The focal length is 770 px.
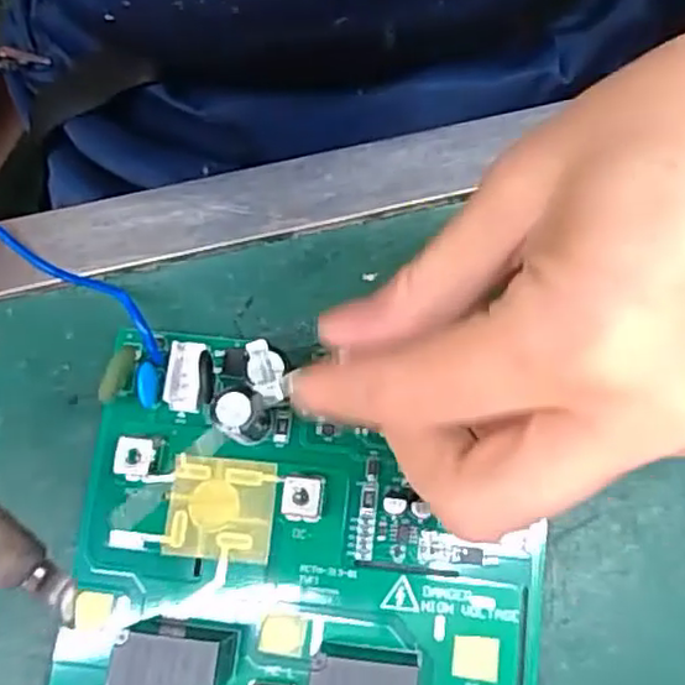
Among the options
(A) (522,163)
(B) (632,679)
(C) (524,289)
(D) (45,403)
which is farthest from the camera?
(D) (45,403)

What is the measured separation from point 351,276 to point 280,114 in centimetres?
13.5

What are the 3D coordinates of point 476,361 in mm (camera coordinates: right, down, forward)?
(25, 3, 139)

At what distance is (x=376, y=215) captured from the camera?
0.791 ft

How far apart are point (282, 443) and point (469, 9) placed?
17.8 cm

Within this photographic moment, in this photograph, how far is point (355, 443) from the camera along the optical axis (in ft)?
0.73

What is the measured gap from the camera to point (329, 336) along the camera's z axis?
0.18 m

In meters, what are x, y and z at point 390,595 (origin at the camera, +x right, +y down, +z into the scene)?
(0.013, 0.069, 0.211)

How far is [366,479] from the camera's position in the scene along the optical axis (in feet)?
0.72

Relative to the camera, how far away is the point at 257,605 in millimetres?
213

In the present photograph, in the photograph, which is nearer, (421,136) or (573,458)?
(573,458)

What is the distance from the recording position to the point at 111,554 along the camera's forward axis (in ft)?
0.71

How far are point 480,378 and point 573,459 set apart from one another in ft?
0.07

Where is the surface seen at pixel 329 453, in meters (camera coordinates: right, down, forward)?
(-0.004, 0.032, 0.222)

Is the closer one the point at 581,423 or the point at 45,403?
the point at 581,423

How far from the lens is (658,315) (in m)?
0.12

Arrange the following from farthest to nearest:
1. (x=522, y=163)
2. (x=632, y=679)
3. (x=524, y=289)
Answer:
(x=632, y=679)
(x=522, y=163)
(x=524, y=289)

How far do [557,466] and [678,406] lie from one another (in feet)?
0.08

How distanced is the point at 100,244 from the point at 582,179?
15.8 centimetres

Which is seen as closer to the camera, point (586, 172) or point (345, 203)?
point (586, 172)

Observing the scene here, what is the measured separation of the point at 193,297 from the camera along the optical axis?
0.24 meters

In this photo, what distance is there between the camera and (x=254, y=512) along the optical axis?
0.720 ft

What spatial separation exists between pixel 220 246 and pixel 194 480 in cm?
7.1
